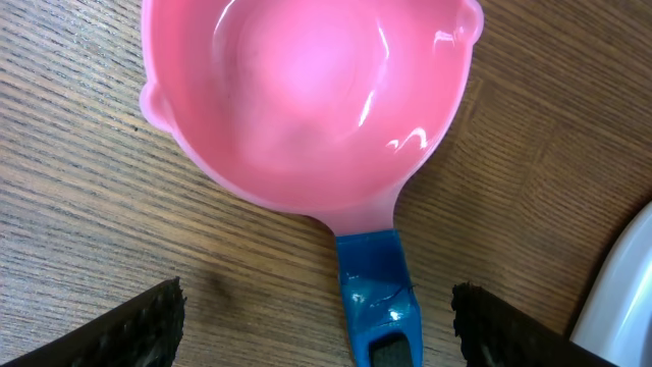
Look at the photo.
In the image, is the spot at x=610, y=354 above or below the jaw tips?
below
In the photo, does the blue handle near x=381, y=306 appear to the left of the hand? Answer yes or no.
no
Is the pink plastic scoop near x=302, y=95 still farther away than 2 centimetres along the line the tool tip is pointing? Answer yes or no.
yes
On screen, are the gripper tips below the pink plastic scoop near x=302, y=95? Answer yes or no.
yes
